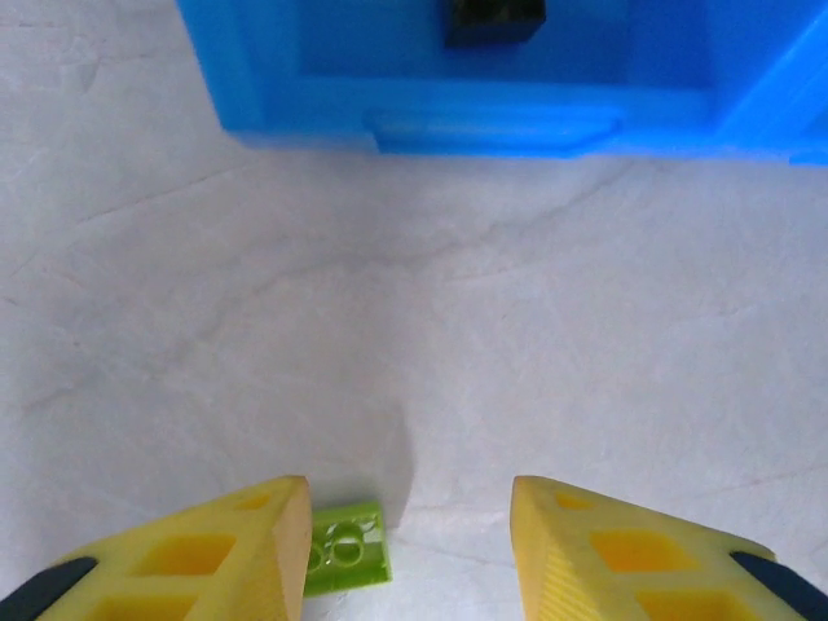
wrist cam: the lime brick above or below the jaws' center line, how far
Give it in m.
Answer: 0.103 meters down
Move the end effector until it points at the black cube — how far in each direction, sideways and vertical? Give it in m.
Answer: 0.029 meters to the right, 0.086 meters up
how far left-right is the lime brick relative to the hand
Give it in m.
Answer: 0.026 meters to the left
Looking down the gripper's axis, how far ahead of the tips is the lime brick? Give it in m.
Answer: approximately 0.073 meters
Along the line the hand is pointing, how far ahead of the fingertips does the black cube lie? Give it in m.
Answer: approximately 0.128 meters
